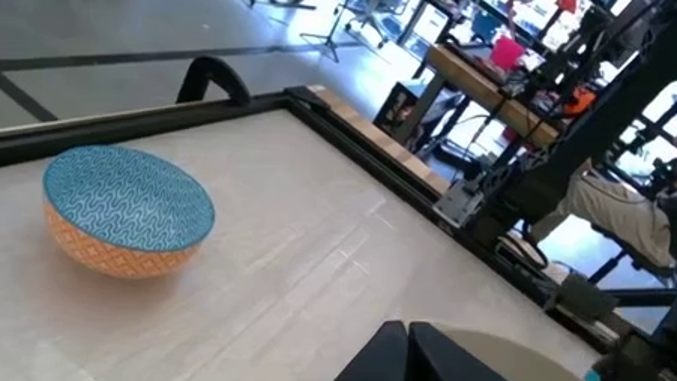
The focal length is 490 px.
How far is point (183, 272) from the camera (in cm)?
40.4
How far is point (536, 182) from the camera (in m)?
0.642
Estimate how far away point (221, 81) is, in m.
0.619
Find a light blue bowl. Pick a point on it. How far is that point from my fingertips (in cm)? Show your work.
Where the fingertips would meet: pixel (406, 345), depth ~ 11.0 cm
Light blue bowl: pixel (129, 212), depth ~ 37.6 cm
Forward = object depth - fingertip depth = 37.6 - 11.0 = 26.6 cm
Right of the fingertips ~ -19.0 cm
Down from the fingertips ~ -5.7 cm
Distance = sqrt(forward**2 + right**2 + down**2) = sqrt(26.6**2 + (-19.0)**2 + (-5.7)**2) = 33.2 cm
